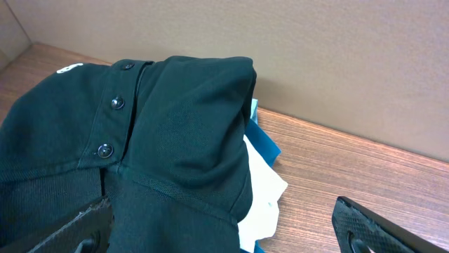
How far does the hand have to reach forward to get level with the small white logo? A rough figure will do. 139 mm
Where does the small white logo sit laterally compared with the fingertips? A rough figure will do. 147 mm left
up or down in the cam view to aim at the small white logo Up
